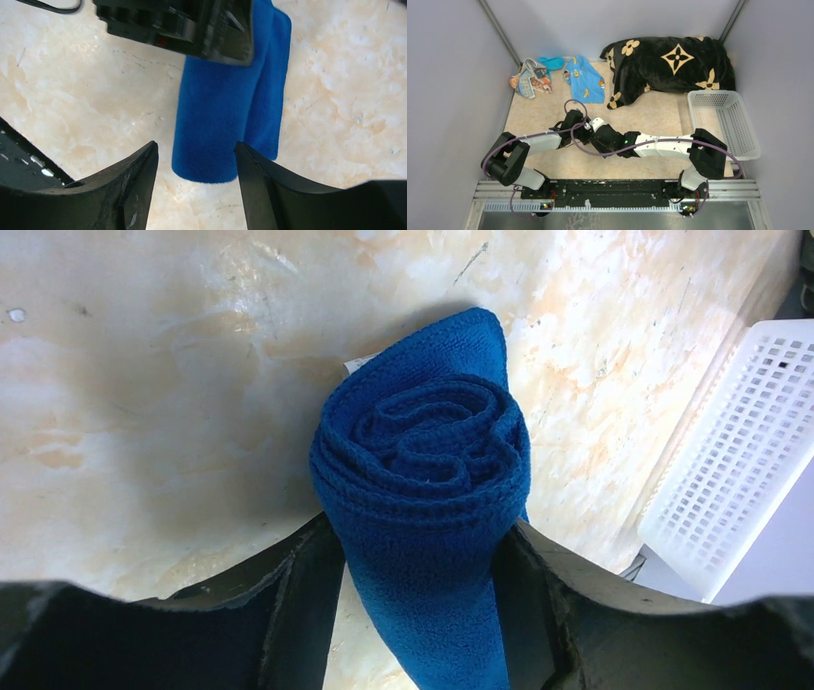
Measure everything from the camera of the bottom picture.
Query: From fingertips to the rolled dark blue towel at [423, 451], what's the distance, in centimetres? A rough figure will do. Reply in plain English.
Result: The separation between the fingertips and the rolled dark blue towel at [423, 451] measures 4 centimeters.
